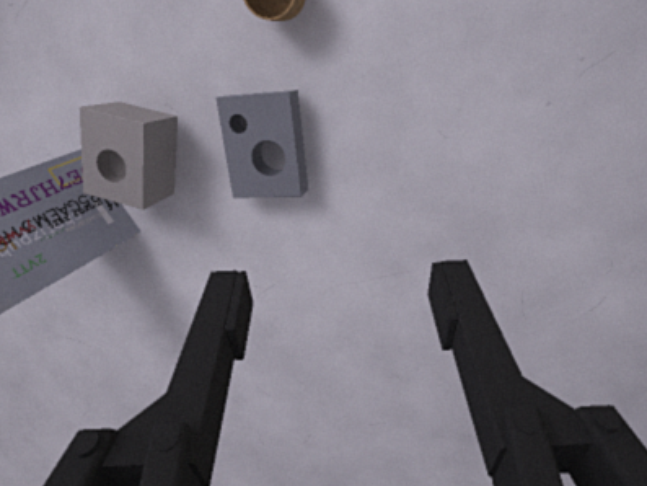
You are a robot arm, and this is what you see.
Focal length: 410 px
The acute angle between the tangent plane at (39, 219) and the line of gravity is 19°.
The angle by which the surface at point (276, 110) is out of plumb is 90°.
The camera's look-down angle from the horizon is 62°.
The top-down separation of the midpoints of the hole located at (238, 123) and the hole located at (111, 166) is 9cm.
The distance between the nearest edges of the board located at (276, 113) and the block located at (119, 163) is 4cm.
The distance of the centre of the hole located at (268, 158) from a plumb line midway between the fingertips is 9cm.
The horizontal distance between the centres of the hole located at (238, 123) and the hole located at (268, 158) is 3cm.
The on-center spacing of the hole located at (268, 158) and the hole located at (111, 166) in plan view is 11cm.
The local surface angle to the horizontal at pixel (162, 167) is 90°.
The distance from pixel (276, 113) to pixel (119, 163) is 13cm.
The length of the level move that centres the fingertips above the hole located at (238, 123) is 11cm.
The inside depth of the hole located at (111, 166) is 1cm.
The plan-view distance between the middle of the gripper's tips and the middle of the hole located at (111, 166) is 20cm.
